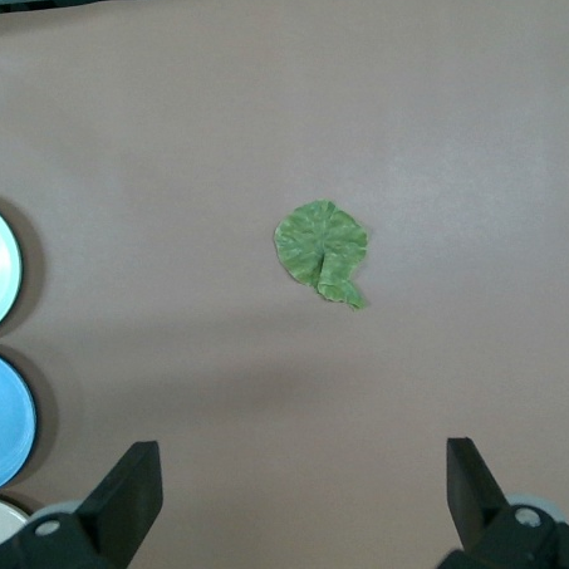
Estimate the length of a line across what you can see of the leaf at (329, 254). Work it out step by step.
Actual size ≈ 10.1 cm
Edge pixels: (307, 284), (355, 220)
Apparent size = √((355 − 307)² + (284 − 220)²) = 80 px
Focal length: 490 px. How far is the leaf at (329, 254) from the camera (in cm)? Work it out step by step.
Depth = focal length × actual size ÷ apparent size = 490 × 10.1 ÷ 80 = 61.9 cm
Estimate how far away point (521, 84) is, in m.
0.601
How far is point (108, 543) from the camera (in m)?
0.115
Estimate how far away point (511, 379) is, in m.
0.615
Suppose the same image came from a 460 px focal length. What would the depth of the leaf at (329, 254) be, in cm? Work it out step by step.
Depth = focal length × actual size ÷ apparent size = 460 × 10.1 ÷ 80 = 58.1 cm
